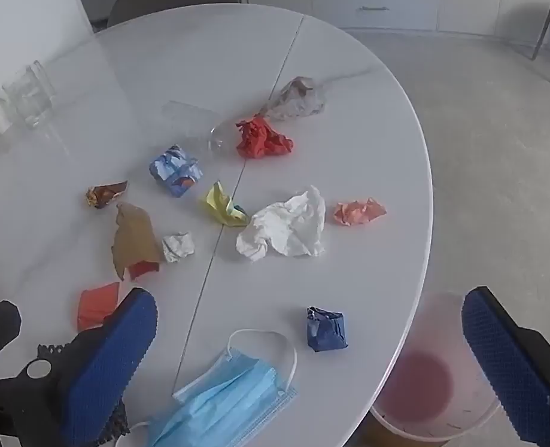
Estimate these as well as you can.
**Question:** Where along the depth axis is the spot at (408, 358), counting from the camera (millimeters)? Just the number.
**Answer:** 692

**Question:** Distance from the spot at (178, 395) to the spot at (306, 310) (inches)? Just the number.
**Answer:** 5.9

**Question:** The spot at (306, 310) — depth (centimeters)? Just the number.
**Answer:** 36.4

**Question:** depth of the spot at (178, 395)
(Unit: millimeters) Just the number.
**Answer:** 294

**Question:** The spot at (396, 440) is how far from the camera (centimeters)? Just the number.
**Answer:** 56.6

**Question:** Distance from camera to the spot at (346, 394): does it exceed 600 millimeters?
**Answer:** no

